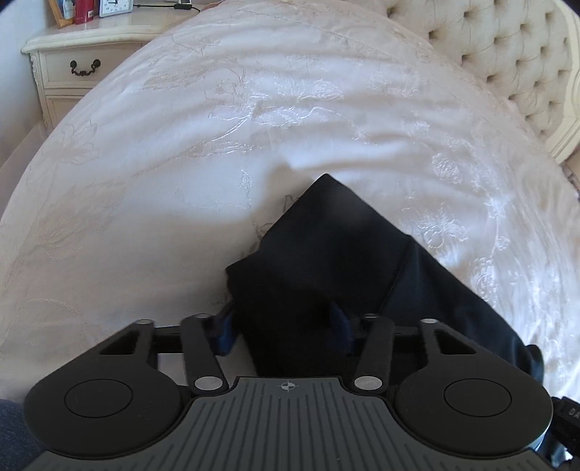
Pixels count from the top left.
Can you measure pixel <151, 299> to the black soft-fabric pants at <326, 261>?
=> About 9.7cm.
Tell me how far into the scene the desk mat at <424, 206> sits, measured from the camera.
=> I don't see the desk mat anywhere in the frame.
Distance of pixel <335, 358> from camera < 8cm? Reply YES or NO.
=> NO.
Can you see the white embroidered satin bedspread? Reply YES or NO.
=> YES.
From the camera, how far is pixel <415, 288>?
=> About 15.5cm.
